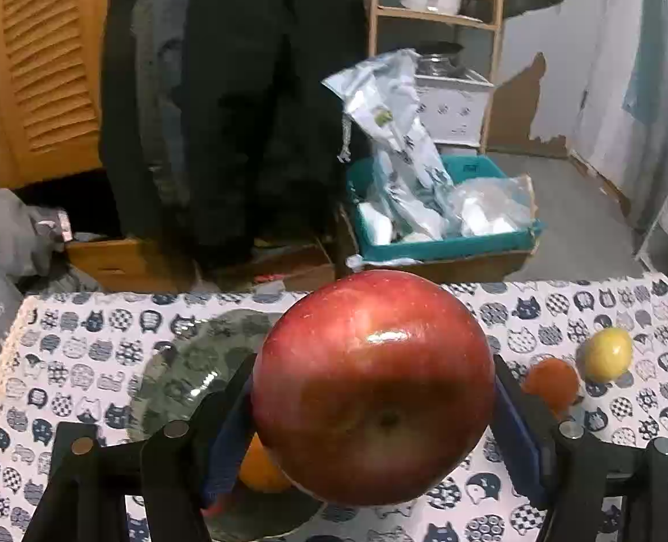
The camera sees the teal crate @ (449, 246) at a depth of 22 inches.
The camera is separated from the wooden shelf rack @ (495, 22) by 23 inches.
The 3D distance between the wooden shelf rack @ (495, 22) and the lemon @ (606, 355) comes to 29 inches.
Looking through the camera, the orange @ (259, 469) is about 10 inches away.
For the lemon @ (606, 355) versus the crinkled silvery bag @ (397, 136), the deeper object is the crinkled silvery bag.
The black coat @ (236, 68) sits 18 inches from the camera.
